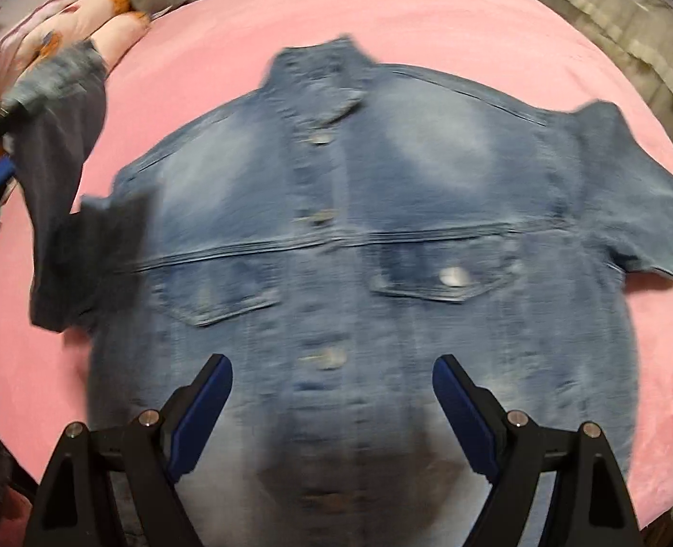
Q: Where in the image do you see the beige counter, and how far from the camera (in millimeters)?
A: Not found.
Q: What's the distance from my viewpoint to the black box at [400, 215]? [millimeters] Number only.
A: Not in this picture.
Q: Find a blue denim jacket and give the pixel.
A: [379, 215]
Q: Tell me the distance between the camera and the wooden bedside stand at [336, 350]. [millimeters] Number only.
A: Wooden bedside stand not found.
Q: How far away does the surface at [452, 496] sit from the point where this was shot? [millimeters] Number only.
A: 147
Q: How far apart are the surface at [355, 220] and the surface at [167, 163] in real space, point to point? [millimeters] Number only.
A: 250
